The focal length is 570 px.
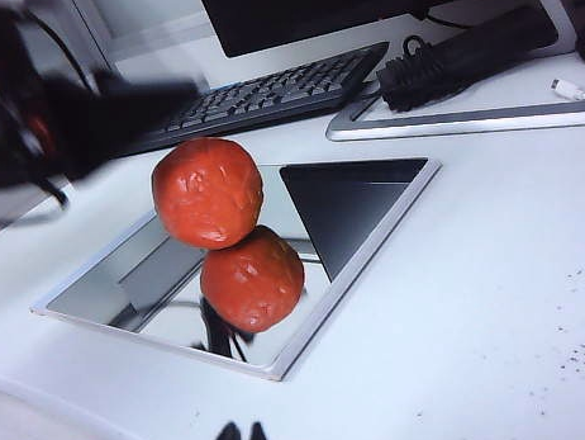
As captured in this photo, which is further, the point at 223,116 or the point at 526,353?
the point at 223,116

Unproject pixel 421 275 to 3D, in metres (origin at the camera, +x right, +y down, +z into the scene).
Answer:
(0.067, 0.029, 0.300)

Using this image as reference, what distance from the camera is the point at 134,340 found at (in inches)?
13.84

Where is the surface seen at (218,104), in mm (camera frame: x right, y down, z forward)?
(-87, -136, 676)

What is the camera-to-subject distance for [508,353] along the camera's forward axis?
0.772 feet

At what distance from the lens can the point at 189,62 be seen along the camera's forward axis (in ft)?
2.981

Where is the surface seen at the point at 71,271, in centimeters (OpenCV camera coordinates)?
(-18.2, 4.3, 47.9)

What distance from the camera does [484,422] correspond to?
0.212 meters

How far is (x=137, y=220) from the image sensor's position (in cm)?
52.4

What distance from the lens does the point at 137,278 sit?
1.383 feet

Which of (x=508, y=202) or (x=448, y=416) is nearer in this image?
(x=448, y=416)

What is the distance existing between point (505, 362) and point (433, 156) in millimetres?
204

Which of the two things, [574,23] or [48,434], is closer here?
[48,434]

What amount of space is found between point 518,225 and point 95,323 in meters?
0.267

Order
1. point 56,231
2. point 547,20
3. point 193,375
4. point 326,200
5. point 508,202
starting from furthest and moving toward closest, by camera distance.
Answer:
point 56,231, point 547,20, point 326,200, point 508,202, point 193,375

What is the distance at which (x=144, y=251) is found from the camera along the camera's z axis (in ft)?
1.493

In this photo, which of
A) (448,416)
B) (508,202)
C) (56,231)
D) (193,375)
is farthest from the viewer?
(56,231)

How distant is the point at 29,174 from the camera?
33.1 centimetres

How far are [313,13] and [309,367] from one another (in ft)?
1.115

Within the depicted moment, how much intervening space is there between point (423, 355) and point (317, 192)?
0.197m

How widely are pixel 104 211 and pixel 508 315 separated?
1.435ft

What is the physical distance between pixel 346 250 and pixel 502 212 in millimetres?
91

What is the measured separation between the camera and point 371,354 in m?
0.265
